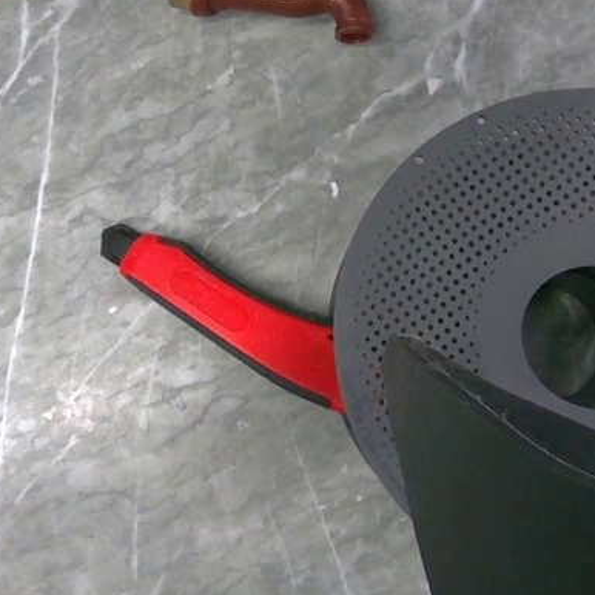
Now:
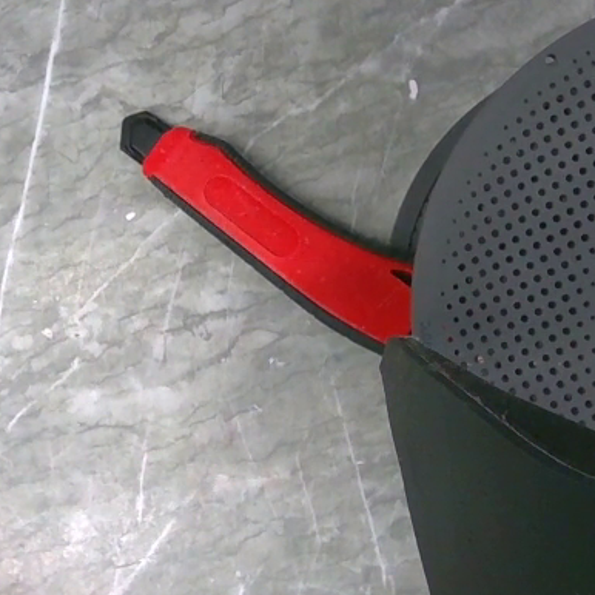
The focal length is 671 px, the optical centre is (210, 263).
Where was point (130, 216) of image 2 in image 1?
[112, 310]
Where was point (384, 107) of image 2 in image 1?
[313, 205]
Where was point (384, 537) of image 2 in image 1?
[350, 573]
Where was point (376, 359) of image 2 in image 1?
[328, 413]
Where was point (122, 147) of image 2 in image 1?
[102, 253]
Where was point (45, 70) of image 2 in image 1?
[37, 196]
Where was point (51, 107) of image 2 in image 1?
[43, 225]
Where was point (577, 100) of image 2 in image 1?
[443, 188]
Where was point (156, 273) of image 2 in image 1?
[137, 356]
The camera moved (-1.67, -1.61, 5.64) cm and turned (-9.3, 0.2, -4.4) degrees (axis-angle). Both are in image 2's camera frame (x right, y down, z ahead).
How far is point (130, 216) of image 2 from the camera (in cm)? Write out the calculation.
In image 1: (112, 310)
Lens distortion: small
With the camera's turn undone = (112, 310) rotated by (9.3, -0.2, 4.4) degrees = (110, 193)
Shift in y = 193 - 216 = -23 px
Pixels from centre = 193 - 263 = -70 px
Depth = (focal length · move down - pixels from centre · move ahead) / shift = (671 · (-1.61) - (-70) · 5.64) / (-23) = (-1080.31 - (-394.8)) / (-23) = -685.51 / (-23) = 29.8 cm
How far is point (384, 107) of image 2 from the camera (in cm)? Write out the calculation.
In image 1: (313, 205)
Lens distortion: small
With the camera's turn undone = (313, 205) rotated by (9.3, -0.2, 4.4) degrees = (322, 101)
Shift in x = 322 - 384 = -62 px
Pixels from centre = 322 - 210 = 112 px
Depth = (focal length · move right - pixels from centre · move ahead) / shift = (671 · (-1.67) - 112 · 5.64) / (-62) = (-1120.57 - 631.68) / (-62) = -1752.25 / (-62) = 28.3 cm
